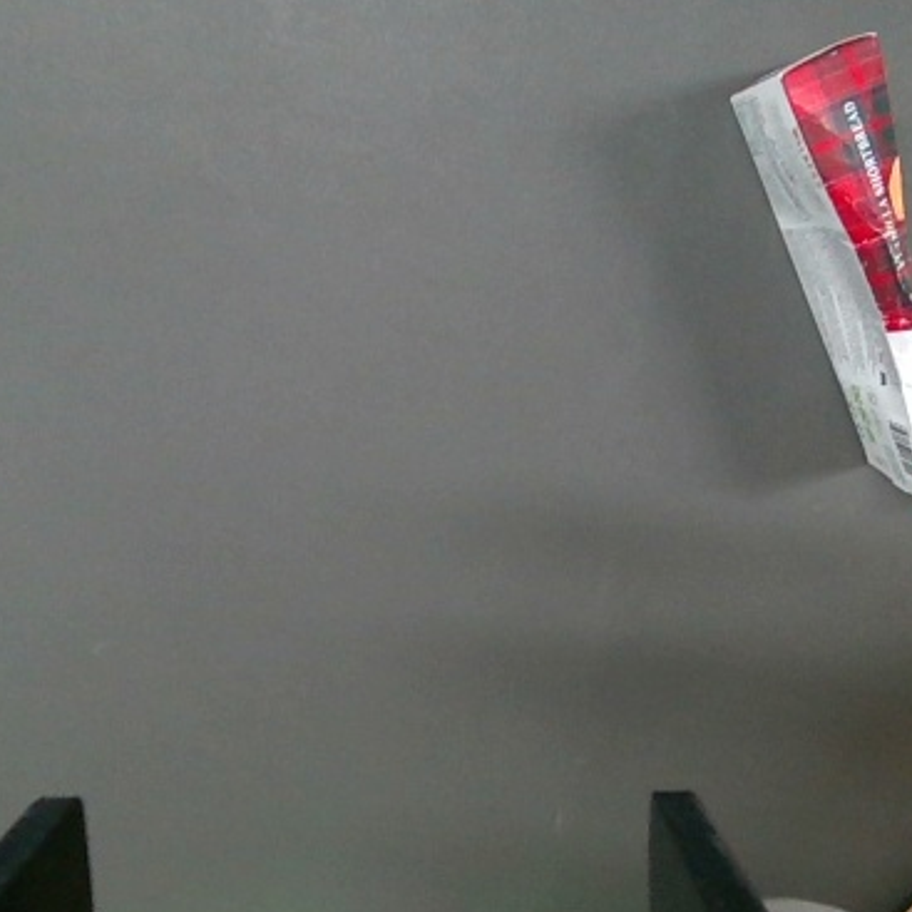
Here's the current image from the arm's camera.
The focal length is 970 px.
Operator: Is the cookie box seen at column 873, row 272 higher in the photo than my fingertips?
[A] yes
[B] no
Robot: A
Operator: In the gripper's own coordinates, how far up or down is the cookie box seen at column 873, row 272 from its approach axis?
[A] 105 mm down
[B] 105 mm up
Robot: B
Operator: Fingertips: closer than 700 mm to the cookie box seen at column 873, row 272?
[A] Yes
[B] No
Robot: A
